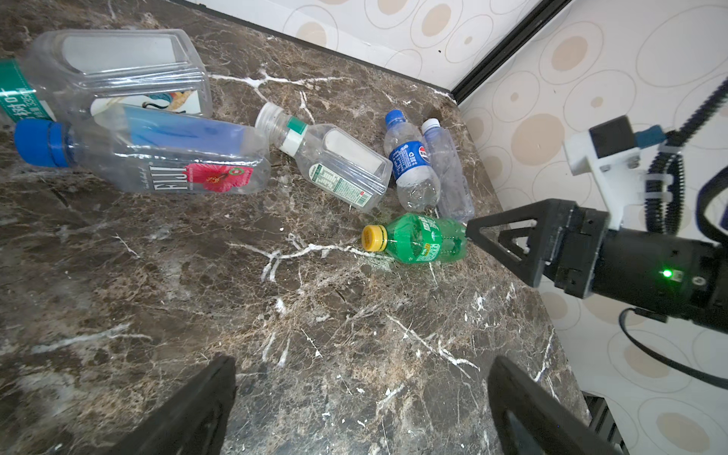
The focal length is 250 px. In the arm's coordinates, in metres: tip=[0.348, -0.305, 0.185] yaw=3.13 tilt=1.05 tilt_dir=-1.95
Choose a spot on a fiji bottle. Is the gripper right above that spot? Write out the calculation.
Fiji bottle: at (157, 157)
Going straight down, the gripper lands at: (254, 371)
Offset right in the image ≈ -0.107 m
Offset up in the image ≈ 0.138 m
Image right, in the arm's axes = (cos(yaw), sin(yaw)) = (cos(3.13), sin(3.13)) = (-1.000, 0.012)
Image up, in the arm's axes = (-sin(yaw), cos(yaw)) = (-0.012, -1.000)
Move = offset right * image right + offset up * image up = -0.107 * (-1.000, 0.012) + 0.138 * (-0.012, -1.000) = (0.105, -0.139) m
Target = tip + move = (0.348, -0.305) + (0.105, -0.139) = (0.453, -0.444) m
Length of the move = sqrt(0.105^2 + (-0.139)^2) = 0.174 m
Lined up (within 0.02 m)? 0.174 >= 0.02, so no
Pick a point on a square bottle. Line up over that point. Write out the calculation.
Square bottle: at (114, 66)
Going straight down, the gripper lands at: (254, 371)
Offset right in the image ≈ -0.152 m
Offset up in the image ≈ 0.200 m
Image right, in the arm's axes = (cos(yaw), sin(yaw)) = (cos(3.13), sin(3.13)) = (-1.000, 0.012)
Image up, in the arm's axes = (-sin(yaw), cos(yaw)) = (-0.012, -1.000)
Move = offset right * image right + offset up * image up = -0.152 * (-1.000, 0.012) + 0.200 * (-0.012, -1.000) = (0.150, -0.202) m
Target = tip + move = (0.348, -0.305) + (0.150, -0.202) = (0.498, -0.507) m
Length of the move = sqrt(0.150^2 + (-0.202)^2) = 0.252 m
Lined up to begin with (within 0.02 m)? 0.252 >= 0.02, so no
